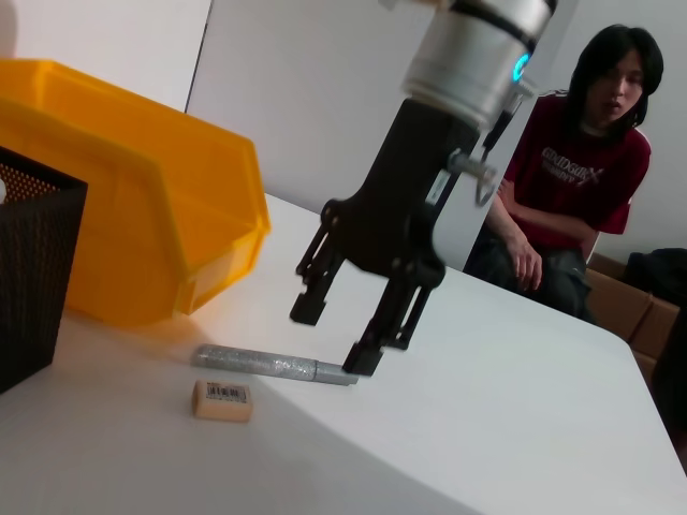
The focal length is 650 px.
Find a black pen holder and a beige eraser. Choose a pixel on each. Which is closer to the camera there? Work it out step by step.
Black pen holder: pixel (27, 278), depth ≈ 31.6 cm
Beige eraser: pixel (221, 399), depth ≈ 37.1 cm
Depths: 31.6 < 37.1
Closer to the camera: black pen holder
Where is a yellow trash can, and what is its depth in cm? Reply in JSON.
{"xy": [140, 225], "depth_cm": 39.0}
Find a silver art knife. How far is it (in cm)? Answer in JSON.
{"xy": [258, 362], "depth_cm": 42.7}
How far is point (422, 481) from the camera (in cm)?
38.5
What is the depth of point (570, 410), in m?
0.538
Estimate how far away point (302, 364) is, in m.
0.438
